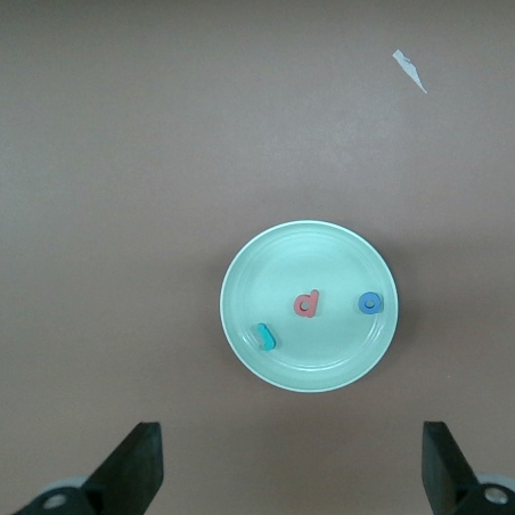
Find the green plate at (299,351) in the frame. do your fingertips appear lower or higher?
In the frame, the fingertips appear lower than the green plate at (299,351).

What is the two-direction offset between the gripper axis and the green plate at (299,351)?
Go 16 mm to the left and 70 mm down.

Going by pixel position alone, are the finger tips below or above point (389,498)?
The finger tips appear above point (389,498) in the photo.

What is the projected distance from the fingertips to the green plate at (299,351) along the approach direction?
347 mm ahead.

